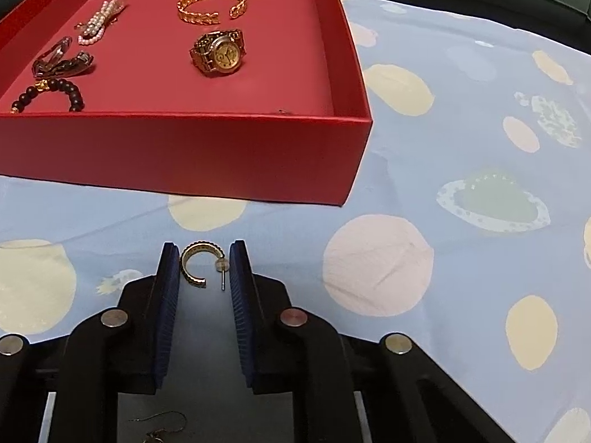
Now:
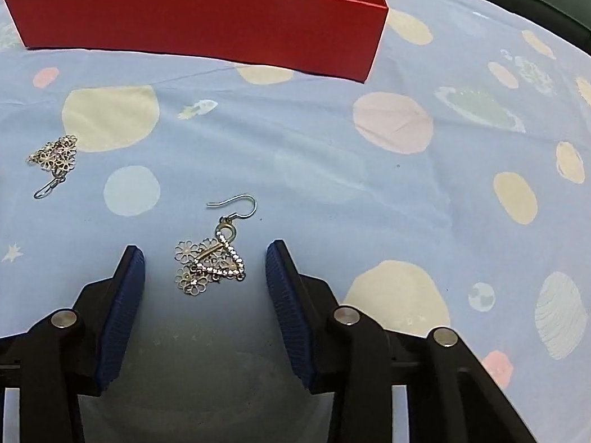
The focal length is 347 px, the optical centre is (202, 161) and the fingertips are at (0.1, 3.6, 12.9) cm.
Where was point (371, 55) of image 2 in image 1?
[352, 171]
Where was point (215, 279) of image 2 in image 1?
out of view
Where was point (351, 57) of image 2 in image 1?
[324, 178]
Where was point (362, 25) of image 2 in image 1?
[338, 141]
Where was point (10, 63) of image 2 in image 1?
out of view
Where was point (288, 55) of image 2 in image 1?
[239, 181]
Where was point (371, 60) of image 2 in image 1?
[352, 178]
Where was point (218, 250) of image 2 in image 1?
out of view
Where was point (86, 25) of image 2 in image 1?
out of view
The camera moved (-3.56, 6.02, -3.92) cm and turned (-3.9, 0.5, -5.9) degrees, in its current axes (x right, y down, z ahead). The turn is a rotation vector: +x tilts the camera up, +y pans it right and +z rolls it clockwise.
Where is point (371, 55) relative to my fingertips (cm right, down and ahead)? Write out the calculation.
In image 1: (352, 171)
Lens distortion: too large to triangulate
Depth by eye ≈ 16.3 cm
Right of the camera ≈ 9.0 cm
Down from the camera ≈ -5.7 cm
Offset = (right, down, depth) − fingertips = (9.0, -5.7, 16.3) − (0.1, 3.6, 12.9) = (8.9, -9.3, 3.4) cm
Would the fingertips close on that exact spot? no
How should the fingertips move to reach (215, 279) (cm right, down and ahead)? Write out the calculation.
In image 1: out of view, so can't triangulate
Depth by eye ≈ 11.9 cm
Right of the camera ≈ 0.4 cm
Down from the camera ≈ 4.2 cm
Offset = (right, down, depth) − fingertips = (0.4, 4.2, 11.9) − (0.1, 3.6, 12.9) = (0.3, 0.6, -1.0) cm
Would the fingertips close on that exact spot? yes
